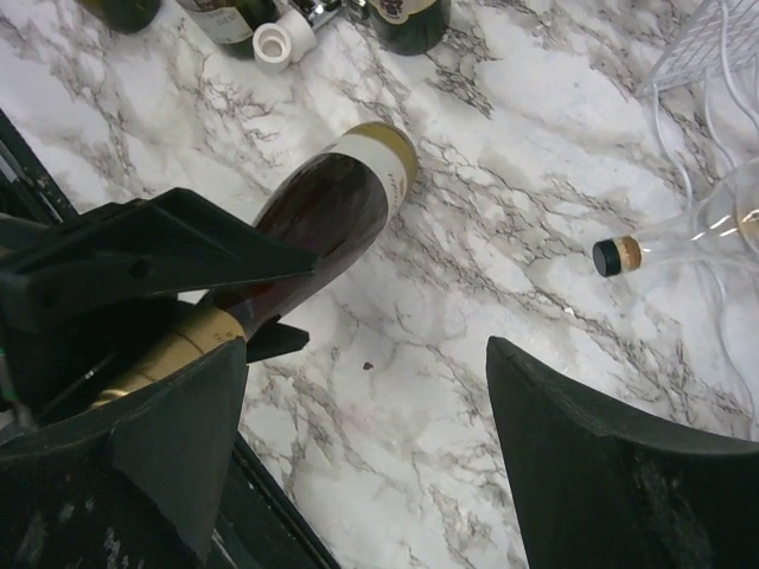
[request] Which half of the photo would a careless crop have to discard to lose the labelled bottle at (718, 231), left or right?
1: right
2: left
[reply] 1
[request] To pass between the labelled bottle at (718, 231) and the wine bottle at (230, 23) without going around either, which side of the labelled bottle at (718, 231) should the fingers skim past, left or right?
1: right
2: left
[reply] 2
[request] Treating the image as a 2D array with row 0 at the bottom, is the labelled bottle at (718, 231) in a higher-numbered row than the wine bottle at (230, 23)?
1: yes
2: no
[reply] 2
